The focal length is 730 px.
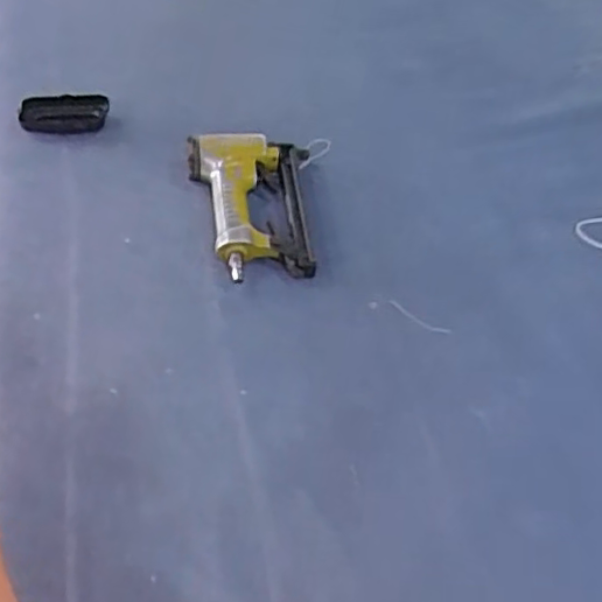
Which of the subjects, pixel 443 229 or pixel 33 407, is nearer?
pixel 33 407

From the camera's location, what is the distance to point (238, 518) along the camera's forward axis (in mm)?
595

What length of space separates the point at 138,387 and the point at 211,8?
0.785m

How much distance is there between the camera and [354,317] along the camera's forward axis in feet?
2.433

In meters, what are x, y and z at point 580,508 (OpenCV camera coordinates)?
(0.233, 0.174, 0.646)

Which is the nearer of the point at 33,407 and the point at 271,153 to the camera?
the point at 33,407

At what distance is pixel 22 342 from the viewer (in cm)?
71.1

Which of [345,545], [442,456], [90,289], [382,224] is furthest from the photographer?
[382,224]

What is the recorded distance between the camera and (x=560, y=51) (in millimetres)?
1116

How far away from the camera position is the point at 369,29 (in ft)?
3.604

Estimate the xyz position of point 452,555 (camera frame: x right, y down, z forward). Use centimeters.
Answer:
(12.0, 20.4, 60.7)

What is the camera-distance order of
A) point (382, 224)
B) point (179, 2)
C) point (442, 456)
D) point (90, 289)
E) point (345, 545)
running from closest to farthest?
point (345, 545) → point (442, 456) → point (90, 289) → point (382, 224) → point (179, 2)

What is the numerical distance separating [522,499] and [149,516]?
0.313 meters

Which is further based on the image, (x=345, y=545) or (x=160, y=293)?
(x=160, y=293)

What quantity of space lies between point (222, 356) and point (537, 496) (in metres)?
0.302

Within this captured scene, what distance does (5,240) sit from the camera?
79.7 centimetres

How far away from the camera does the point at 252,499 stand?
0.610 m

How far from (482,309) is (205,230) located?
0.996 ft

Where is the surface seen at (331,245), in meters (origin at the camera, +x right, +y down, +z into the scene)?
(0.032, -0.059, 0.788)

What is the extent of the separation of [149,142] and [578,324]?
515 mm

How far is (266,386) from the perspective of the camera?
26.88 inches

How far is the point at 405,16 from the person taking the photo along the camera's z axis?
3.684 feet

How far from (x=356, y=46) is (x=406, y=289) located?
1.577 feet
